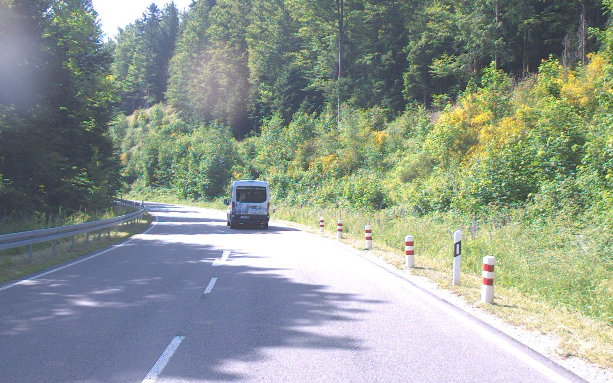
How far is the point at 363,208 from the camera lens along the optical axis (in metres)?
35.1

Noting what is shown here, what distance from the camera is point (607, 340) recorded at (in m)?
6.94

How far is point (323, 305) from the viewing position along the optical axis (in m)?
9.50

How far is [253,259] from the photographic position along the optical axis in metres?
16.8

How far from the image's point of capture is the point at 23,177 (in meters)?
35.0

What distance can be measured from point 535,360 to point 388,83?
2738 inches

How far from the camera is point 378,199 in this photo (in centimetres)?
3521

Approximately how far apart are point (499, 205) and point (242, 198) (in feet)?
49.6

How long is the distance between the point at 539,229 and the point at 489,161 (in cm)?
557

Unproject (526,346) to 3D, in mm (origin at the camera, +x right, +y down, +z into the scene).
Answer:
(2385, 1596, 6745)

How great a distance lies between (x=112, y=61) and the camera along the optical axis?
167ft

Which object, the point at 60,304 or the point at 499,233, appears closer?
the point at 60,304

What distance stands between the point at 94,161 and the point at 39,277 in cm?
3325

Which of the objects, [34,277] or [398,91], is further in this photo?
[398,91]

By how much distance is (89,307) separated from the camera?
9324mm

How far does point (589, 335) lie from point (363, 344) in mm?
2653

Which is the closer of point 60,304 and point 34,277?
point 60,304

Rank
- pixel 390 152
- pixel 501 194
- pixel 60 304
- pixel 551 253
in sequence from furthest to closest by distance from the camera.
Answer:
pixel 390 152
pixel 501 194
pixel 551 253
pixel 60 304

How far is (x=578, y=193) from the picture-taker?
1802cm

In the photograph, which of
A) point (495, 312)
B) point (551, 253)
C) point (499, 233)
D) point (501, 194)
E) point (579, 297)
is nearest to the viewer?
point (495, 312)

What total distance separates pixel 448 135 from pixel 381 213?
11122 millimetres

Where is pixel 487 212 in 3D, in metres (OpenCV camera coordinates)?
(5.93, 0.65, 20.45)

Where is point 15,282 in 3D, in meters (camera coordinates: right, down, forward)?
(-5.58, 1.67, 12.18)
